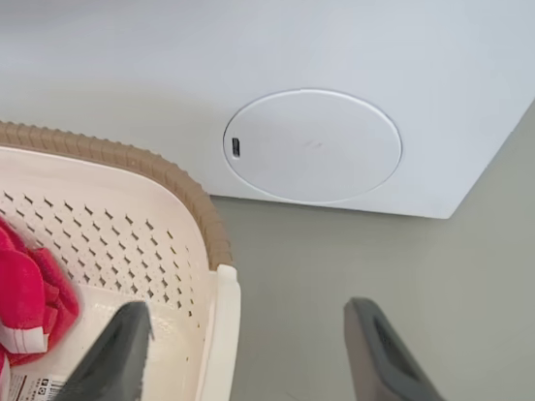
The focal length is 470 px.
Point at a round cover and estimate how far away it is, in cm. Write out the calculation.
Location: (311, 145)
Edge pixels: (224, 146), (402, 146)
Size in the image = 402 - 224 = 178 px
Actual size: about 10.4 cm
Distance from the camera = focal length * actual size / size in the image = 470 * 10.4 / 178 = 27.5 cm
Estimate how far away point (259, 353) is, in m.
0.325
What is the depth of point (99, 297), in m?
0.324
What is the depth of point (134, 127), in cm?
28.5
